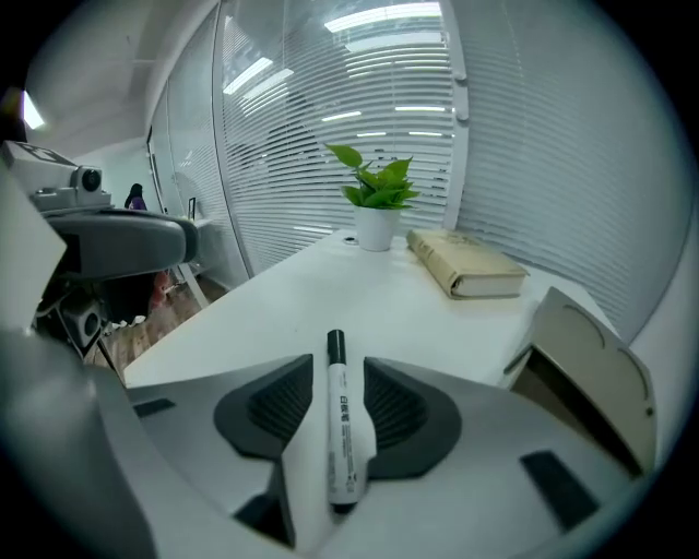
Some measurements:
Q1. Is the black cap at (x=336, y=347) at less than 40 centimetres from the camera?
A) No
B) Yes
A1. B) Yes

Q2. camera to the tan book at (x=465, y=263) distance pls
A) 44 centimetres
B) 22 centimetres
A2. B) 22 centimetres

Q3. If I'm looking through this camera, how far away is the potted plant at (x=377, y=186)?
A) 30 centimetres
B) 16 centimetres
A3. A) 30 centimetres

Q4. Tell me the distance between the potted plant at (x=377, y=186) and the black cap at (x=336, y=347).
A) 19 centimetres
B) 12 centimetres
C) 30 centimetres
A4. C) 30 centimetres

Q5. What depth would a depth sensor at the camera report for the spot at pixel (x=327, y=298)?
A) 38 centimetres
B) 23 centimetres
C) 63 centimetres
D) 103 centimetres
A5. B) 23 centimetres

